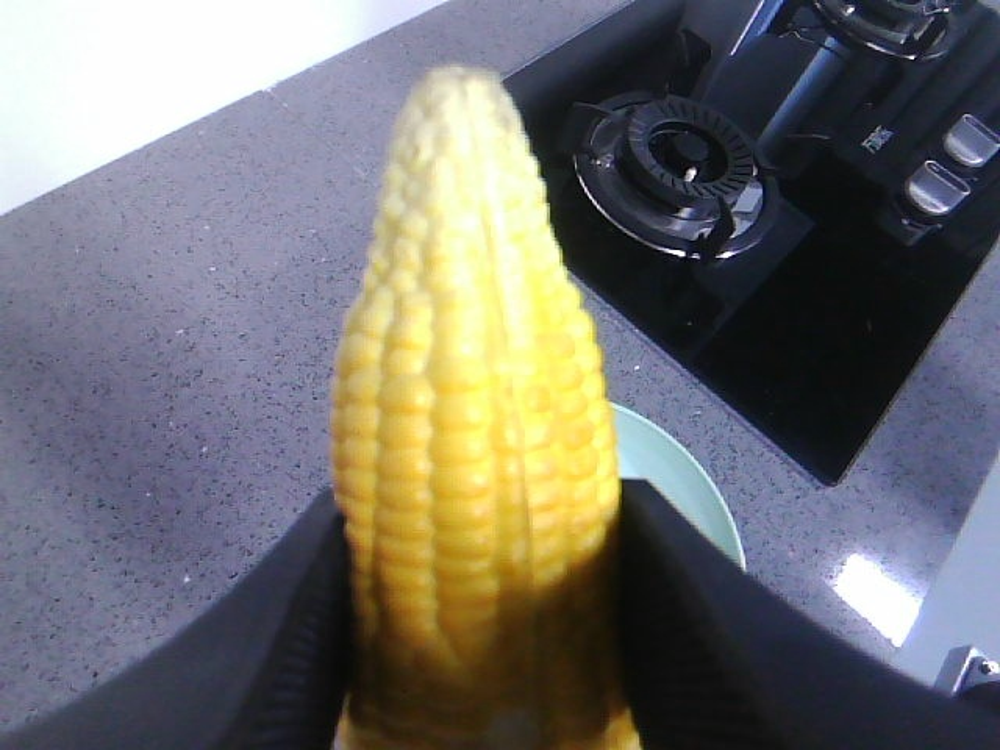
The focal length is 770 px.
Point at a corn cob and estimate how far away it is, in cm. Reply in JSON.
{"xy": [471, 471], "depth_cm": 9.6}
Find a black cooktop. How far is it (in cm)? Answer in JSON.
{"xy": [782, 328], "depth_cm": 59.1}
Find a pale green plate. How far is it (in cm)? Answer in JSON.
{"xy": [680, 486], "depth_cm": 48.4}
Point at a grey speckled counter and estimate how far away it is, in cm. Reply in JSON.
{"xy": [158, 360], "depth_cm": 47.4}
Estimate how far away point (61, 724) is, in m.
0.066
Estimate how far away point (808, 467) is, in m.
0.531
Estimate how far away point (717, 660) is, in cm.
7.5
